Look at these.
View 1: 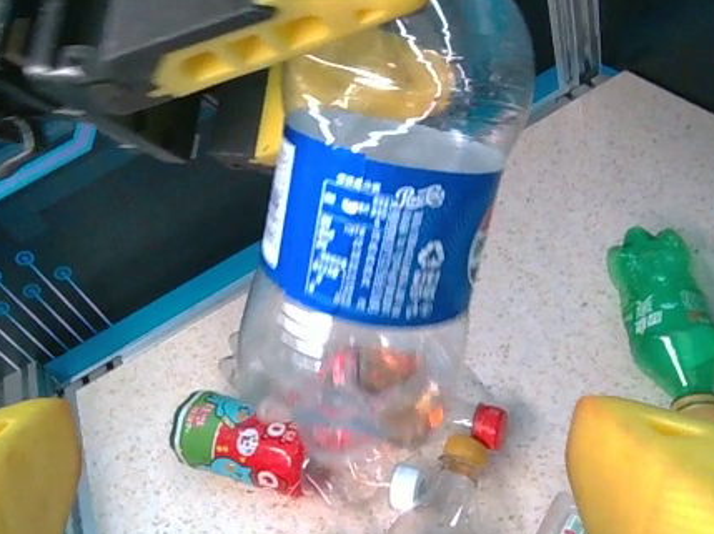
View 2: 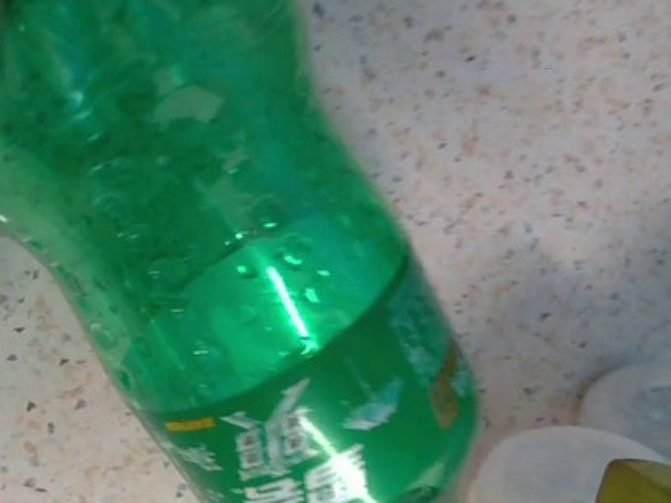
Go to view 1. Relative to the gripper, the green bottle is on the right.
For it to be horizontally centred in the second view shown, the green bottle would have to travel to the right.
